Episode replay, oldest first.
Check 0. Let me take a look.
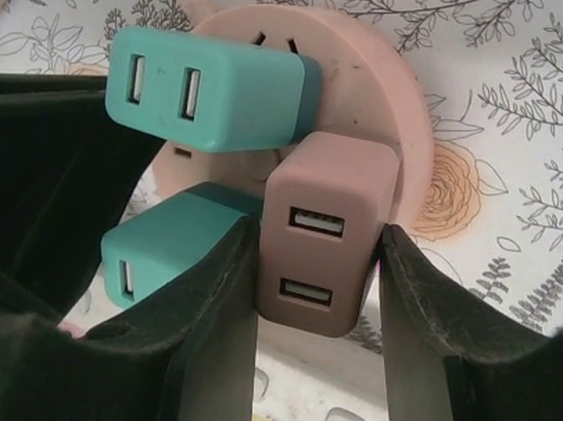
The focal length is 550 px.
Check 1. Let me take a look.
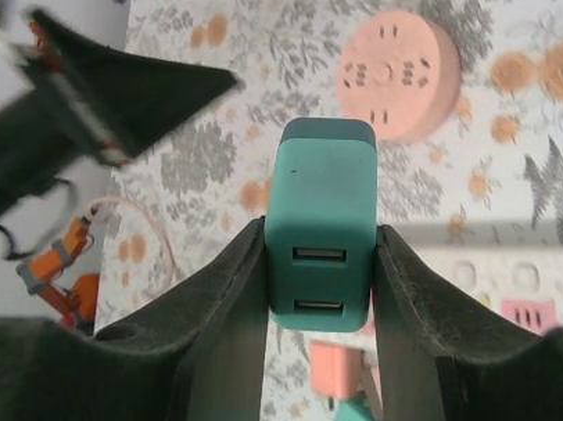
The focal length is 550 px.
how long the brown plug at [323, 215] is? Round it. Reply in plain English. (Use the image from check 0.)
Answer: Maybe 5 cm.
